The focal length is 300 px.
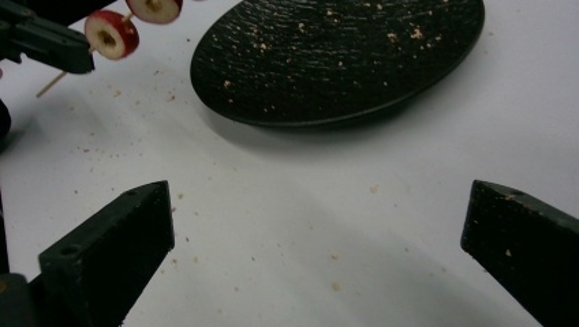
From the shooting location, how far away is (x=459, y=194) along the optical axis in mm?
138

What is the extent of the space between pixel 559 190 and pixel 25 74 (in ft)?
1.743

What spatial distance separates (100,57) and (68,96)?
6.7cm

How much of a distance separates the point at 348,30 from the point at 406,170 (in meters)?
0.131

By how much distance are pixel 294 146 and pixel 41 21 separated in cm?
18.9

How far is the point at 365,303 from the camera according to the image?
120 millimetres

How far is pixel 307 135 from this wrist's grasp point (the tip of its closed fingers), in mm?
77

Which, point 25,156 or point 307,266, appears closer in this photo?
point 307,266

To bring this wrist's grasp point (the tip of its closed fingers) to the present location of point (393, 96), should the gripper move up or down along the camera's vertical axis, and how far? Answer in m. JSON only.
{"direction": "up", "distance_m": 0.042}

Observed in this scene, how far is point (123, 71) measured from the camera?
0.309 meters

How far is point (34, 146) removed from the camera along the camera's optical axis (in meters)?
0.264

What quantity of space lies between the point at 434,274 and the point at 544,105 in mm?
113

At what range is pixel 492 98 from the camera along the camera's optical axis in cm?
16.7

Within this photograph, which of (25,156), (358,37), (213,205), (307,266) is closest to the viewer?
(307,266)

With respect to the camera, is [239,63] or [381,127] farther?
[239,63]

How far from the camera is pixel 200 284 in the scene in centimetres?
14.3

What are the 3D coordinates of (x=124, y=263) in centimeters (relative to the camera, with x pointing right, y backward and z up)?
(-3.7, -6.7, -2.3)

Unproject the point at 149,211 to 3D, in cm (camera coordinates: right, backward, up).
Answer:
(-3.6, -7.7, -1.3)

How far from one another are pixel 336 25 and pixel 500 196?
0.667ft

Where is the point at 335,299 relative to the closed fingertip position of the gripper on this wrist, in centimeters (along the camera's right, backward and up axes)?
(1.1, -1.2, -5.1)

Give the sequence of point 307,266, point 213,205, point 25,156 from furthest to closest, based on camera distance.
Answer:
point 25,156, point 213,205, point 307,266

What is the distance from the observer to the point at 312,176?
16.6 cm

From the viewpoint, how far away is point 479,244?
0.080 m

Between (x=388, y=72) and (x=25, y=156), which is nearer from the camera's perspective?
(x=388, y=72)

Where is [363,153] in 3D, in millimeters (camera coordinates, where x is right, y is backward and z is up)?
(42, -167, 6)

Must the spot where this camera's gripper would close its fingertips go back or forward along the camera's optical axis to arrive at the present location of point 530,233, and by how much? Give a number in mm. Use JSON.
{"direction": "back", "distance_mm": 46}

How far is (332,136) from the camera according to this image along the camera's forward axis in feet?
0.591
